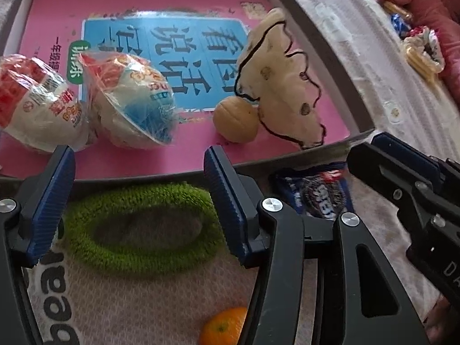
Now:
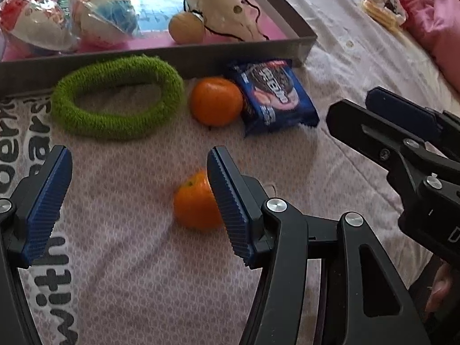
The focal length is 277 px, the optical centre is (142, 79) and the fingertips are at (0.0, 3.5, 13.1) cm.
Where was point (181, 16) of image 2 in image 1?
[232, 106]
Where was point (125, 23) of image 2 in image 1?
[163, 129]
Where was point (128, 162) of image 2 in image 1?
[155, 300]
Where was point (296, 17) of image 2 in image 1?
[353, 92]
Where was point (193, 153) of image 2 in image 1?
[227, 285]
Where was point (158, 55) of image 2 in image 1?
[202, 178]
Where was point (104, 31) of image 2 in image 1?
[134, 139]
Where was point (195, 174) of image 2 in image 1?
[226, 309]
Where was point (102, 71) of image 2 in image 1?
[130, 204]
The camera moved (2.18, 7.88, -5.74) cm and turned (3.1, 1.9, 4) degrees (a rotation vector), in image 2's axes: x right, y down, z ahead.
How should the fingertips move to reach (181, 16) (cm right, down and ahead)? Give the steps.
Match in image 1: (232, 106)
Lens distortion: small
Corrected for the turn = (232, 106) rotated by (-3.1, -1.9, -4) degrees = (225, 115)
Parallax in y = 115 − 16 = 99 px
Pixels from centre = 115 − 79 = 36 px
Depth = (focal length × move down − pixels from centre × move ahead) / parallax = (277 × 7.88 − 36 × (-5.74)) / 99 = (2182.76 − (-206.64)) / 99 = 2389.4 / 99 = 24.1 cm
Right of the camera ≈ 3.5 cm
Down from the camera ≈ -5.6 cm
From the fingertips = (right, down, depth) − fingertips = (3.5, -5.6, 24.1) − (0.0, 3.5, 13.1) = (3.5, -9.1, 11.0) cm
If I closed now, would that point be between the fingertips? no
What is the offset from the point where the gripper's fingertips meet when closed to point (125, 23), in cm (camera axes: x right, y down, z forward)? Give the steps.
Match in image 1: (163, 129)
Lens distortion: small
Corrected for the turn = (163, 129) rotated by (-3.1, -1.9, -4) degrees = (158, 143)
Parallax in y = 143 − 23 = 120 px
Pixels from centre = 143 − 79 = 64 px
Depth = (focal length × move down − pixels from centre × move ahead) / parallax = (277 × 7.88 − 64 × (-5.74)) / 120 = (2182.76 − (-367.36)) / 120 = 2550.12 / 120 = 21.3 cm
Right of the camera = (x − centre x) × depth / focal length = (125 − 142) × 21.3 / 277 = -1.3 cm
Down from the camera = (y − centre y) × depth / focal length = (23 − 79) × 21.3 / 277 = -4.3 cm
From the fingertips = (right, down, depth) − fingertips = (-1.3, -4.3, 21.3) − (0.0, 3.5, 13.1) = (-1.3, -7.8, 8.2) cm
If I closed now, would that point be between the fingertips? no
